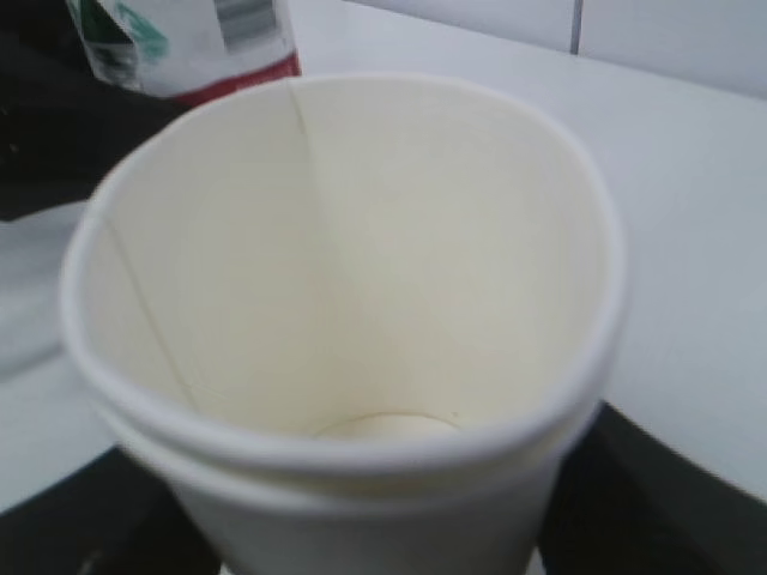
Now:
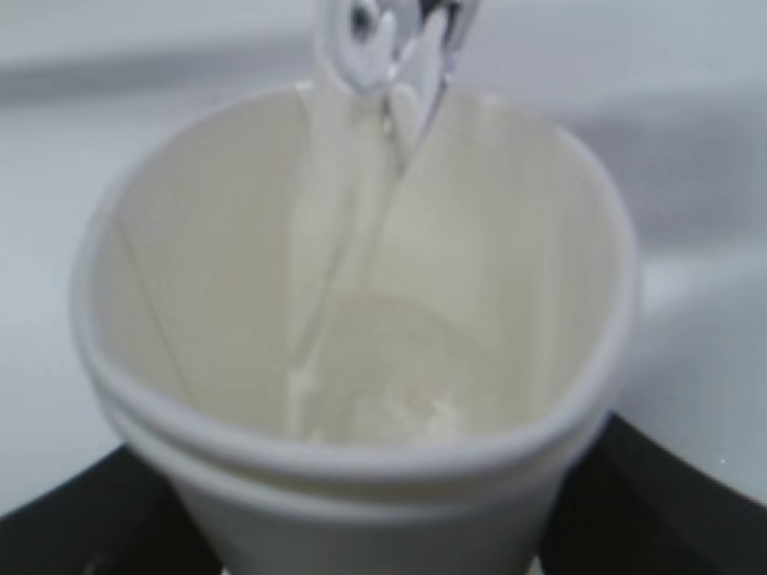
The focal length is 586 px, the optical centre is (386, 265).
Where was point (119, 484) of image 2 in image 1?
on the gripper
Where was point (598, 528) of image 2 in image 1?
on the gripper
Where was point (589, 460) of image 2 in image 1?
on the gripper
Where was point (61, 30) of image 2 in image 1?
out of view
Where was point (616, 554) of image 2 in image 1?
on the gripper
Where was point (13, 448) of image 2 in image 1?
out of view
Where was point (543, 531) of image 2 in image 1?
on the gripper
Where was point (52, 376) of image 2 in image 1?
out of view
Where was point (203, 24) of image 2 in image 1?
out of view
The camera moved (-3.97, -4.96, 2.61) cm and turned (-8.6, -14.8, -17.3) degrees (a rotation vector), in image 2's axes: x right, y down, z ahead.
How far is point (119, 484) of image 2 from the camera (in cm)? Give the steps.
Match in image 1: it moves with the camera, so can't triangulate
Depth ≈ 7.5 cm
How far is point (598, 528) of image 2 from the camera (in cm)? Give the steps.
Match in image 1: it moves with the camera, so can't triangulate
Depth ≈ 7.3 cm
